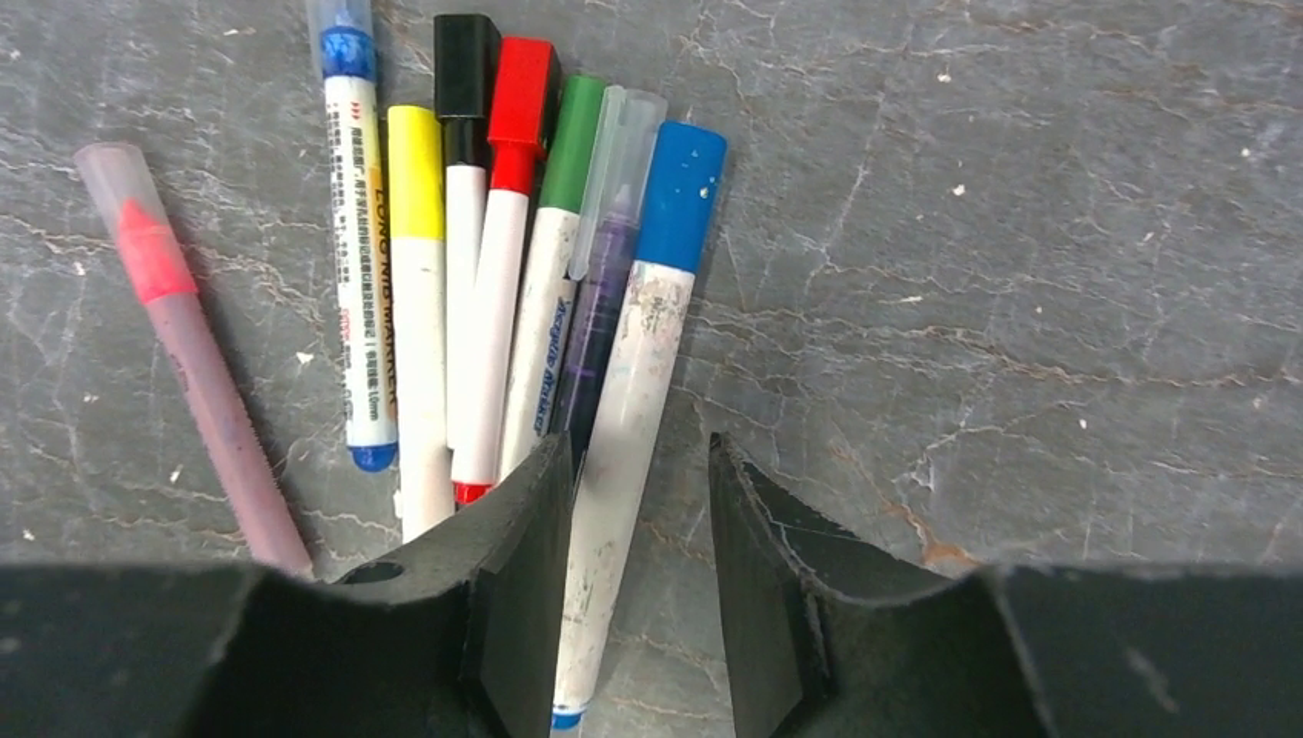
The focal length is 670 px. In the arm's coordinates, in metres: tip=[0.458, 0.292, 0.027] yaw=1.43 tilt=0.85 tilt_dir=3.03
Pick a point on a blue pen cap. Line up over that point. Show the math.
Blue pen cap: pixel (686, 172)
Spot straight below the gripper: (641, 443)
Gap right in the image ≈ 0.010 m
Gap up in the image ≈ 0.060 m
Image right, in the arm's axes = (cos(yaw), sin(yaw)) = (cos(1.43), sin(1.43)) = (0.140, 0.990)
Image up, in the arm's axes = (-sin(yaw), cos(yaw)) = (-0.990, 0.140)
Move = gap right × image right + gap up × image up = 0.010 × (0.140, 0.990) + 0.060 × (-0.990, 0.140) = (-0.058, 0.018) m
New position = tip + move = (0.458, 0.292) + (-0.058, 0.018) = (0.400, 0.310) m
Length of the move = √((-0.058)² + 0.018²) = 0.061 m
Lined up already (within 0.02 m)? 0.061 ≥ 0.02, so no
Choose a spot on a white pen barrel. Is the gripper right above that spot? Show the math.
White pen barrel: pixel (544, 291)
Spot straight below the gripper: (641, 443)
Gap right in the image ≈ -0.022 m
Gap up in the image ≈ 0.035 m
Image right, in the arm's axes = (cos(yaw), sin(yaw)) = (cos(1.43), sin(1.43)) = (0.140, 0.990)
Image up, in the arm's axes = (-sin(yaw), cos(yaw)) = (-0.990, 0.140)
Move = gap right × image right + gap up × image up = -0.022 × (0.140, 0.990) + 0.035 × (-0.990, 0.140) = (-0.038, -0.017) m
New position = tip + move = (0.458, 0.292) + (-0.038, -0.017) = (0.420, 0.275) m
Length of the move = √((-0.038)² + (-0.017)²) = 0.042 m
Lined up (within 0.02 m)? 0.042 ≥ 0.02, so no
